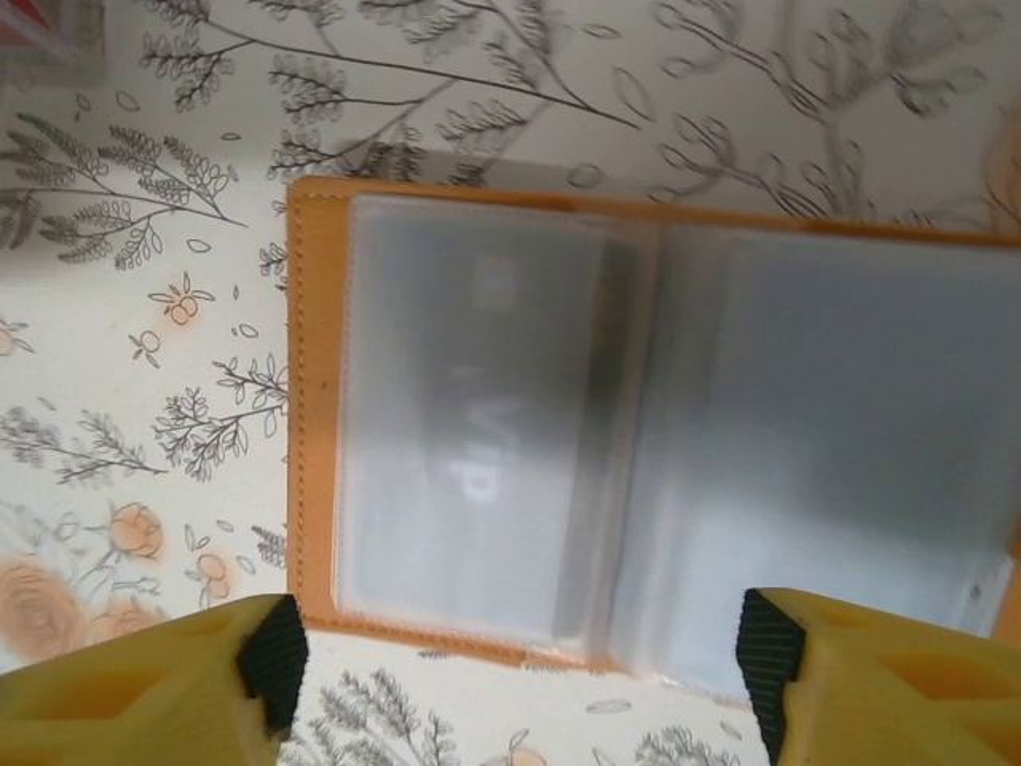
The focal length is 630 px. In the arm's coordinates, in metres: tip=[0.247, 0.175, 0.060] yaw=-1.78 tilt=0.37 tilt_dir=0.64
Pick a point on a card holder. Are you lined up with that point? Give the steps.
Card holder: pixel (638, 431)
Spot straight below the gripper: (571, 520)
Offset right in the picture ≈ 0.013 m
Offset up in the picture ≈ 0.019 m
Picture right, in the arm's axes = (cos(yaw), sin(yaw)) = (cos(-1.78), sin(-1.78)) = (-0.208, -0.978)
Picture up, in the arm's axes = (-sin(yaw), cos(yaw)) = (0.978, -0.208)
Move = offset right × picture right + offset up × picture up = 0.013 × (-0.208, -0.978) + 0.019 × (0.978, -0.208) = (0.016, -0.017) m
New position = tip + move = (0.247, 0.175) + (0.016, -0.017) = (0.263, 0.158) m
Length of the move = √(0.016² + (-0.017)²) = 0.023 m
Lined up (within 0.02 m)? 0.023 ≥ 0.02, so no
